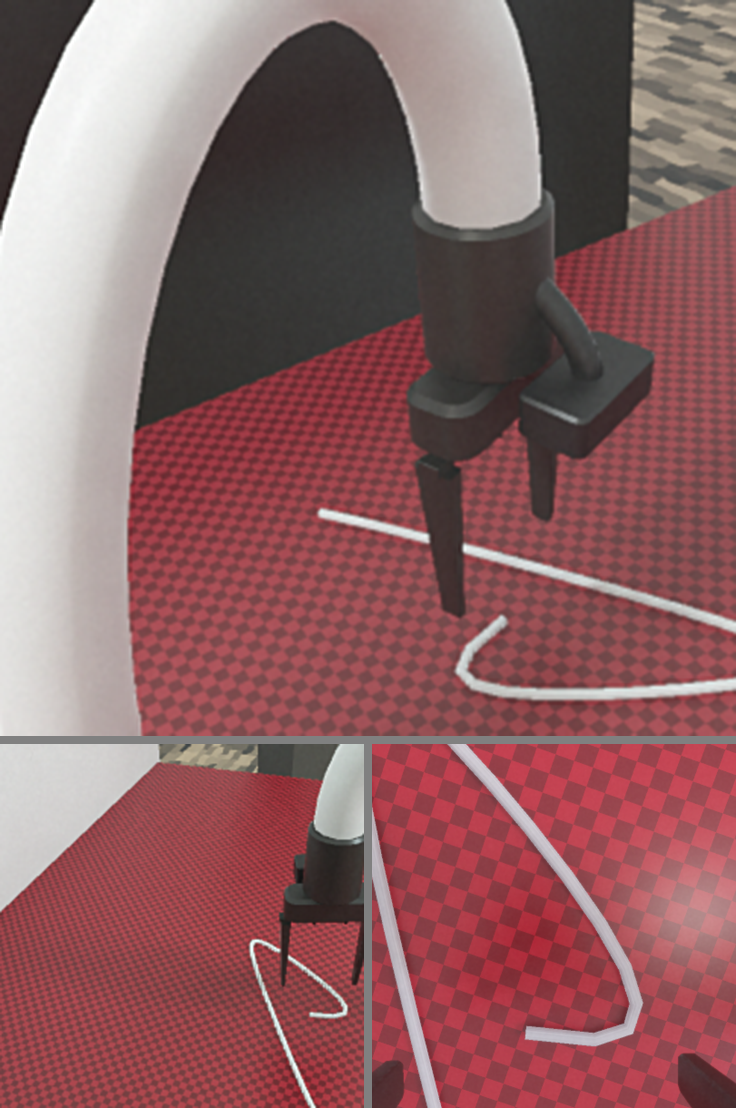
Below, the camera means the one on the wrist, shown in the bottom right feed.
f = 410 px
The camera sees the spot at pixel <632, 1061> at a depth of 18.2 cm.
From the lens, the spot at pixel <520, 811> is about 16.8 cm away.
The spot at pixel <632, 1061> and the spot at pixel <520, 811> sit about 11.8 cm from each other.
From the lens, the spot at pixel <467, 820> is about 17.3 cm away.
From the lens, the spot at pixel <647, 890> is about 17.7 cm away.
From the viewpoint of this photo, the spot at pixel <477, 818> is 17.3 cm away.
